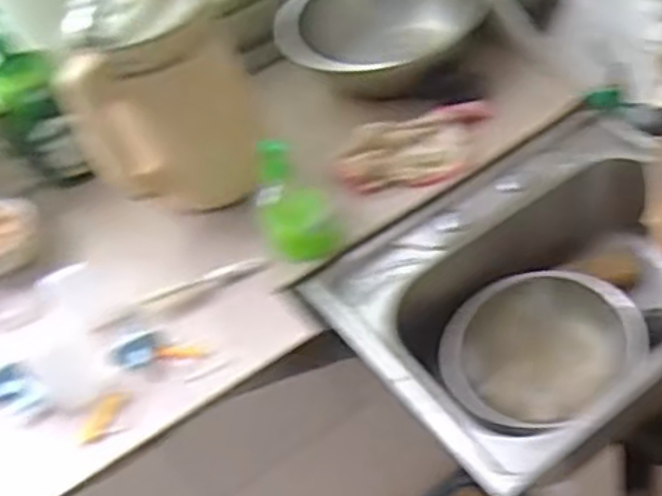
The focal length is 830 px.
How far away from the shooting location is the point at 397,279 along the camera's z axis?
41.11 inches

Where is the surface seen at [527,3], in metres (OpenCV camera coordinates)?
(0.274, -0.340, 1.134)

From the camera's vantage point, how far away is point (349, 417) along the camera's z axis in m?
1.065

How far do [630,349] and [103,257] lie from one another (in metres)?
0.678

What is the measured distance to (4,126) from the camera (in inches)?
47.98

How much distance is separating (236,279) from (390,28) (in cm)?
45.4

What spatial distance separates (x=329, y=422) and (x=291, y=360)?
112 millimetres

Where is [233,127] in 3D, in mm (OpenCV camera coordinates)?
(-112, -154, 1162)

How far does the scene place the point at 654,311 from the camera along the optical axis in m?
1.043

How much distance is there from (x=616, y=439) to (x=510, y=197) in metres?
0.349

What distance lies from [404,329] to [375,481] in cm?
25.8

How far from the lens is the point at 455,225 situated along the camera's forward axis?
1086mm

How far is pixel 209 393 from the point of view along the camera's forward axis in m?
0.989

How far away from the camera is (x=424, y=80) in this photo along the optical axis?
1270mm

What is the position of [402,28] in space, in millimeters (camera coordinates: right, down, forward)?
(113, -322, 1253)

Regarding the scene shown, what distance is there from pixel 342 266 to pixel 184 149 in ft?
0.789

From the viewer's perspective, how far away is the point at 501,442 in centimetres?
83.9

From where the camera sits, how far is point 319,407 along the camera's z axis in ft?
3.445
